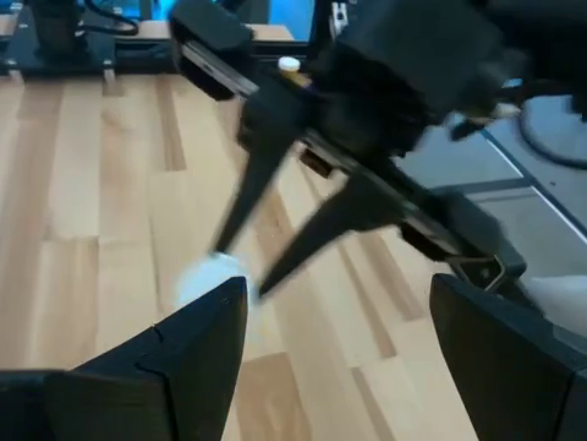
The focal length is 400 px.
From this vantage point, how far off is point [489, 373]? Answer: about 77 mm
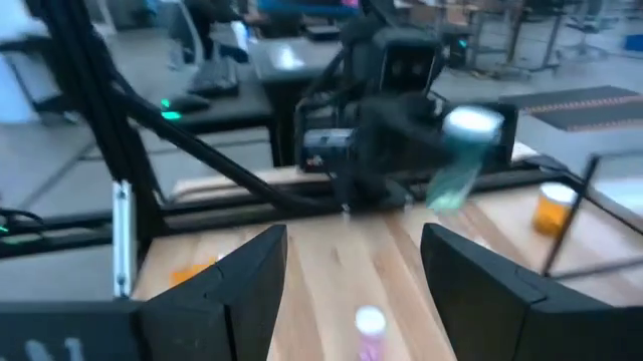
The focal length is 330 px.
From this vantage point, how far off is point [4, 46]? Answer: about 2879 mm
